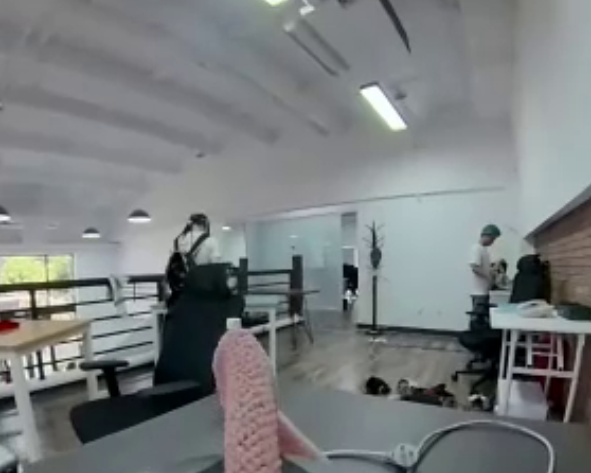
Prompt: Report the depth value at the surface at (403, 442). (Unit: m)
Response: In camera coordinates, the surface at (403, 442) has a depth of 0.48 m.

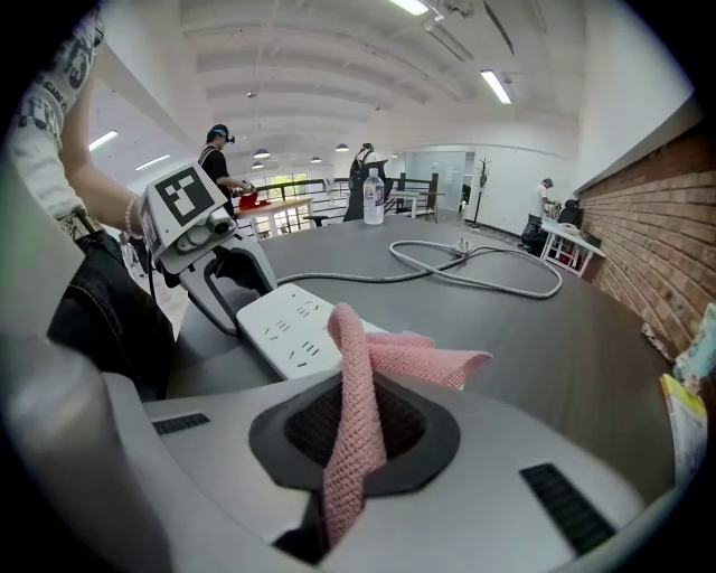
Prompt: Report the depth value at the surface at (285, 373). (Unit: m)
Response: In camera coordinates, the surface at (285, 373) has a depth of 0.12 m.

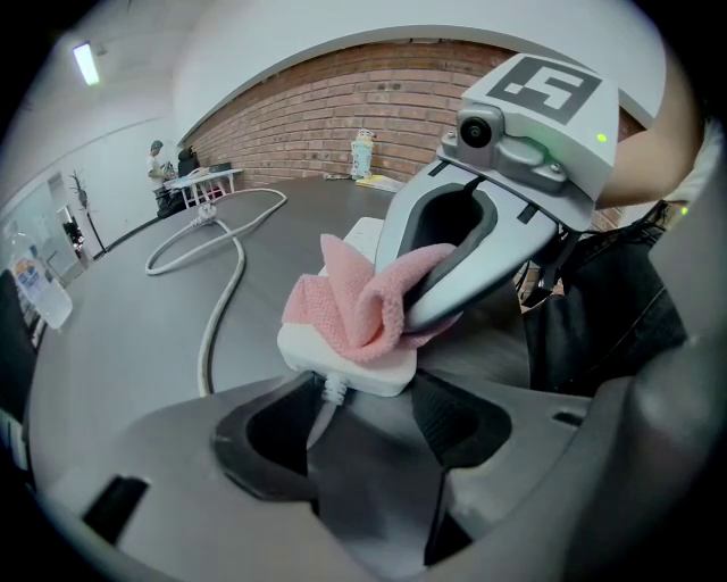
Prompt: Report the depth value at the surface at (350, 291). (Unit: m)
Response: In camera coordinates, the surface at (350, 291) has a depth of 0.11 m.

